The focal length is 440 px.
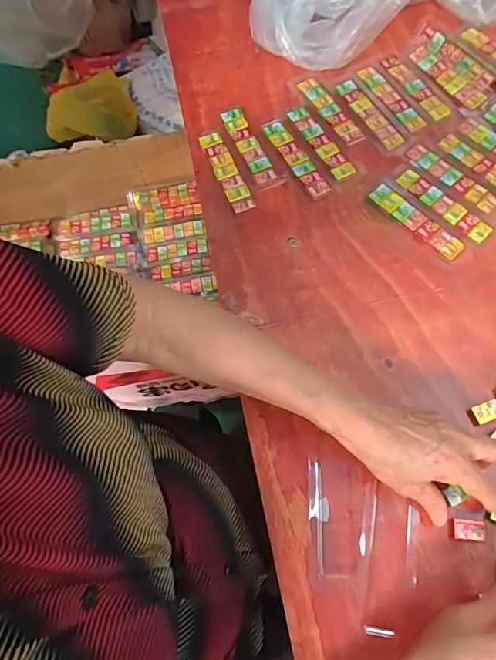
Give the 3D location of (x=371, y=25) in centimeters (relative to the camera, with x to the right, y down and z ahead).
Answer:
(15.8, -38.1, 54.2)

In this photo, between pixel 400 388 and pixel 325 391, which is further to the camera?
pixel 400 388

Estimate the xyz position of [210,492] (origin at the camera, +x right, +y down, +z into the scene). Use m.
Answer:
(-0.033, 0.159, 0.441)

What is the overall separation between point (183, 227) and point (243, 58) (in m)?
0.284

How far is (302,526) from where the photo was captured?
0.381 m

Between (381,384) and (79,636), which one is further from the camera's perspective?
(381,384)

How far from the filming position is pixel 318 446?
404mm

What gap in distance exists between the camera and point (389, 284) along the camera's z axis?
45.5cm

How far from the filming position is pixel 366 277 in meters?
0.461

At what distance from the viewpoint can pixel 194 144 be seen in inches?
21.63

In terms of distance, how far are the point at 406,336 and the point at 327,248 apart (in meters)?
0.129

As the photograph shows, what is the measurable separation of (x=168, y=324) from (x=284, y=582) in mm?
233

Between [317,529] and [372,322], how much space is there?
0.201 metres

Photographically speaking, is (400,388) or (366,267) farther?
(366,267)

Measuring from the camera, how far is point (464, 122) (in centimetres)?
51.5

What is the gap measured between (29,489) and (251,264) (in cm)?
30.3

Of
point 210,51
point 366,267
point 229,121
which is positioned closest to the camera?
point 366,267

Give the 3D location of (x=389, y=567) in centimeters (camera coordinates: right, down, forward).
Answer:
(11.9, 19.7, 35.7)

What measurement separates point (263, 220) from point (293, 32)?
0.259 m

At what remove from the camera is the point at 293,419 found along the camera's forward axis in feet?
1.369

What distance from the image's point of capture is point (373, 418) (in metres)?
0.338

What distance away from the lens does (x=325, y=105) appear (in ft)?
1.782

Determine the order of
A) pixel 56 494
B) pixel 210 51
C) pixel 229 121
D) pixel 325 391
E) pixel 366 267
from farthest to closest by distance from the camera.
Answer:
pixel 210 51 → pixel 229 121 → pixel 366 267 → pixel 325 391 → pixel 56 494
